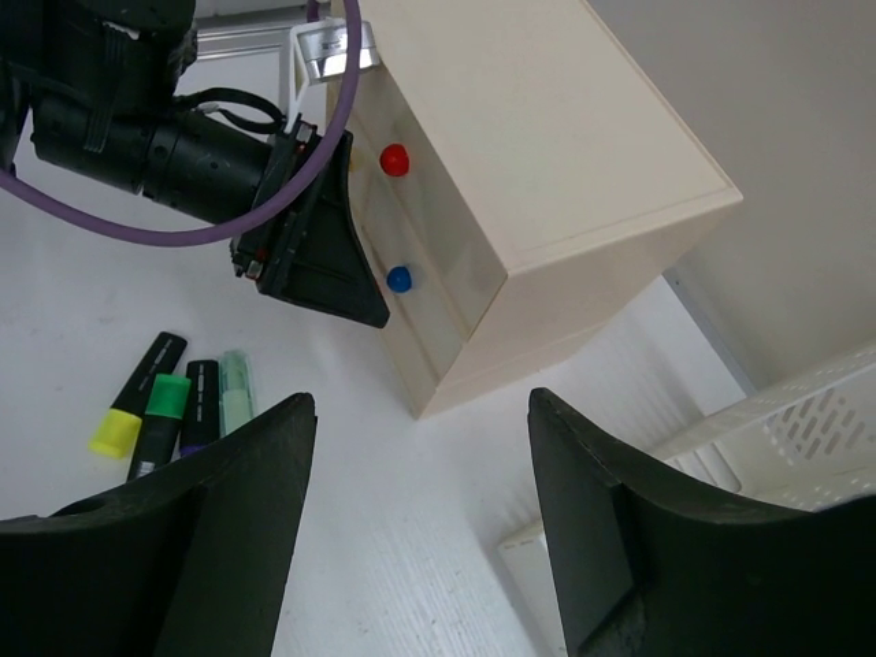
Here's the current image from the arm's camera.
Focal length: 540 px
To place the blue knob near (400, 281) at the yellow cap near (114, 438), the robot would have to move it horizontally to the left in the image.
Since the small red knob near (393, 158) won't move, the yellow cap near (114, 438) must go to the right in the image to meet it.
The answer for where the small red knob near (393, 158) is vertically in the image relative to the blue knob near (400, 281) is up.
